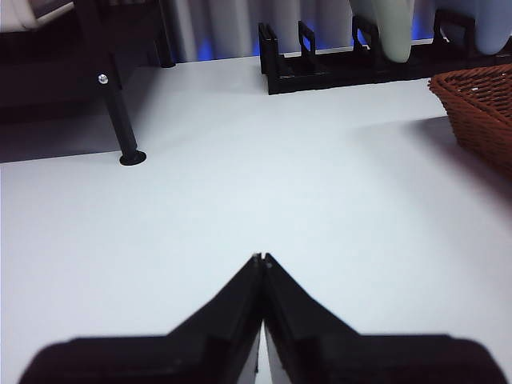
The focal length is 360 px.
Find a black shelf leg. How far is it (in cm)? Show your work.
Position in the image: (132, 156)
Edge pixels: (106, 91), (135, 164)
Apparent size = √((135 − 106)² + (164 − 91)²) = 79 px
Actual size ≈ 8.1 cm
Depth = focal length × actual size / apparent size = 360 × 8.1 / 79 = 36.9 cm
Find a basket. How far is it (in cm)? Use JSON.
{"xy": [488, 130], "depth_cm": 30.9}
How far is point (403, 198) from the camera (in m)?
0.32
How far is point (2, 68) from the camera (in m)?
0.32
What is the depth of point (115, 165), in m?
0.40
